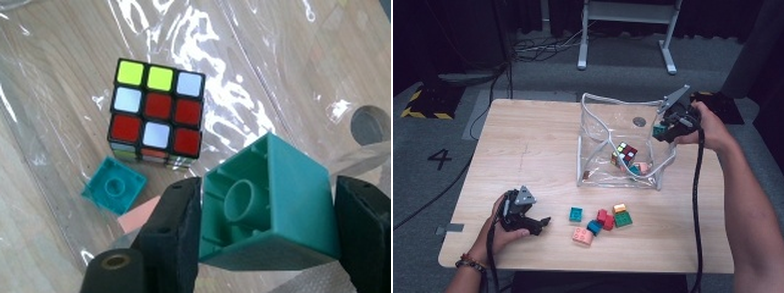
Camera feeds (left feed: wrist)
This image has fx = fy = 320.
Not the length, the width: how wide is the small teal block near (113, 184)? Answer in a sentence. My estimate is 3.3 cm.
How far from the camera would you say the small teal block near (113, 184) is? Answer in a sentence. That's 23.6 cm.
